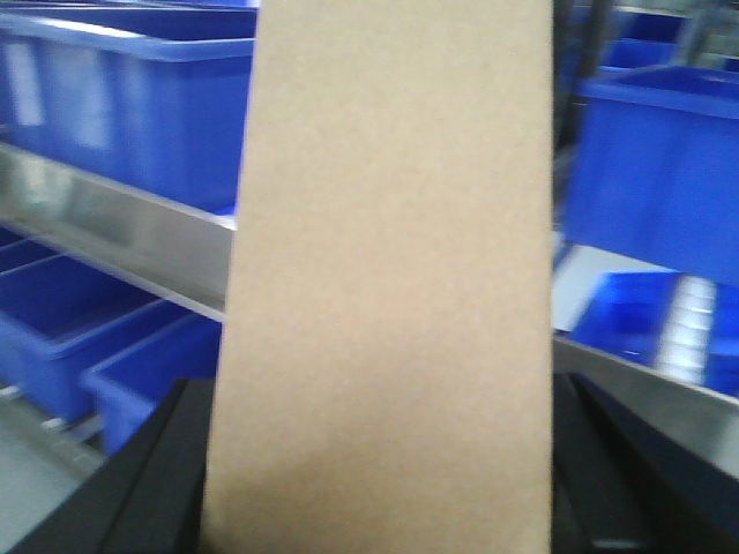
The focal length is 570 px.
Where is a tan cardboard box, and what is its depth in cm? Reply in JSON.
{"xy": [388, 266], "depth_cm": 8.1}
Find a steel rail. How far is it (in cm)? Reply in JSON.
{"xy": [114, 219], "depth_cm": 62.5}
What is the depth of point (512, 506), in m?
0.082
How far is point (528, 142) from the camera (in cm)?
8.7
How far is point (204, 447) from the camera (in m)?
0.084
